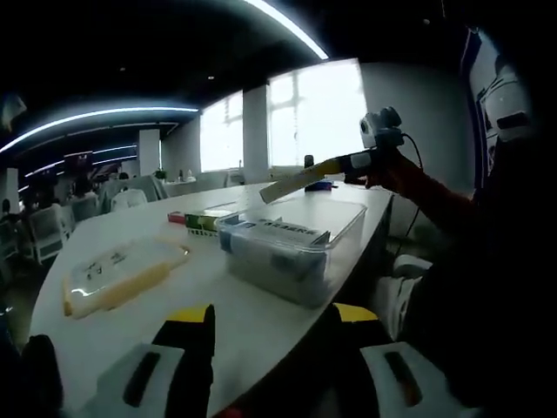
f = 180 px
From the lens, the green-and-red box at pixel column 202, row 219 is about 0.363 m away.
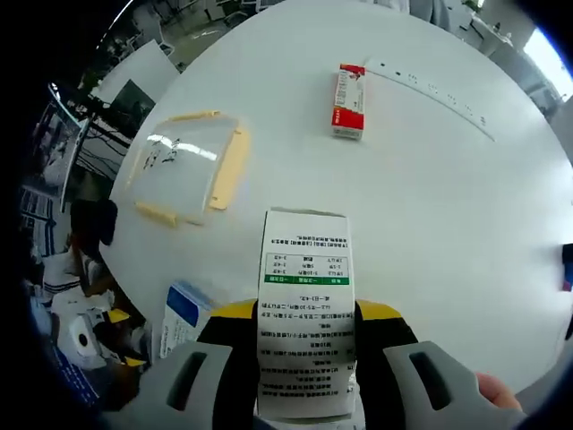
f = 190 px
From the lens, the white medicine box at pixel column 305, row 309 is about 0.088 m away.
